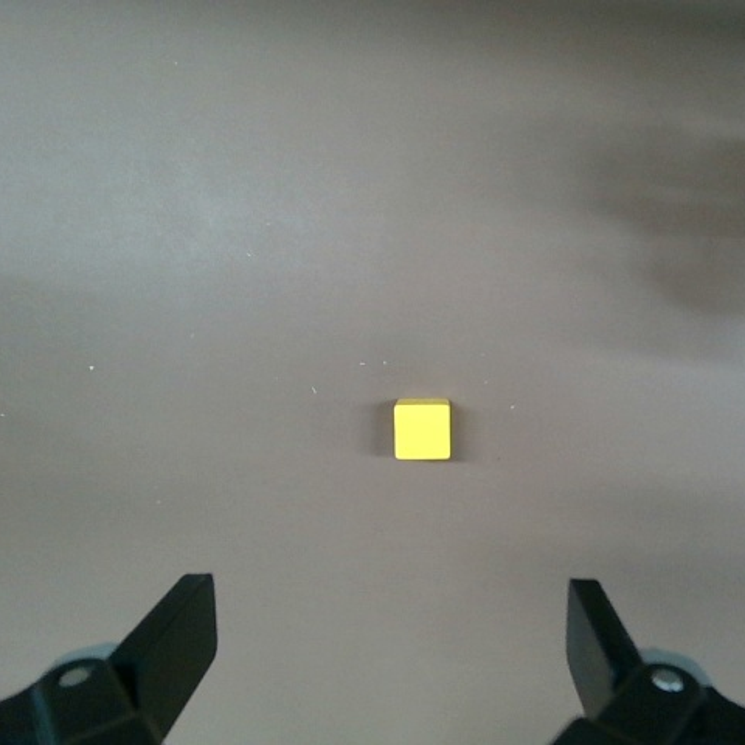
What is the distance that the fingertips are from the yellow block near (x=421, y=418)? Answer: 0.377 m
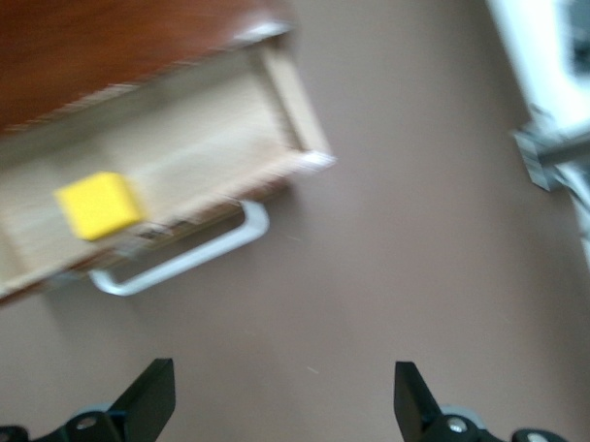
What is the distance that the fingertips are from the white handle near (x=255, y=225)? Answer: 0.244 m
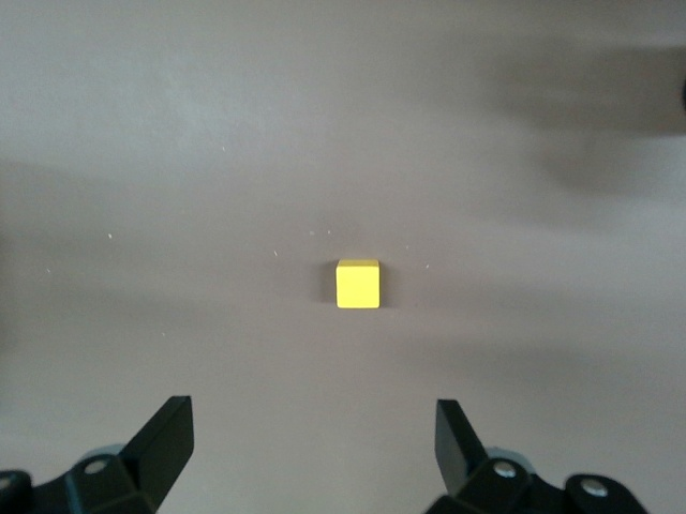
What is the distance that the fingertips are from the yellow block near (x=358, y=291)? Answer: 0.323 m
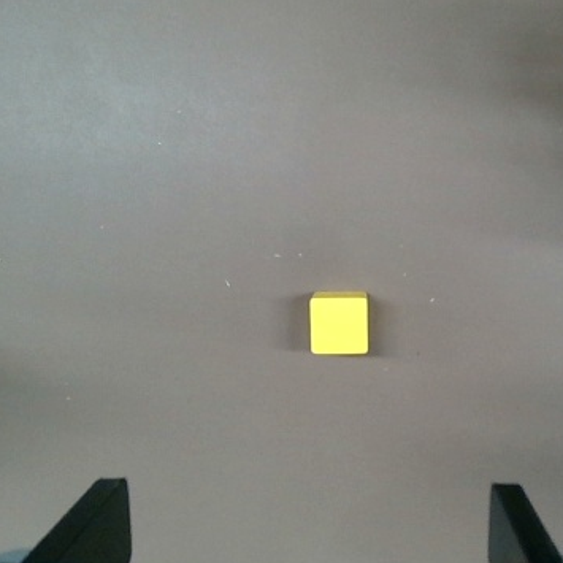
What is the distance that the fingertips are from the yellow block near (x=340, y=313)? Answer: 0.372 m
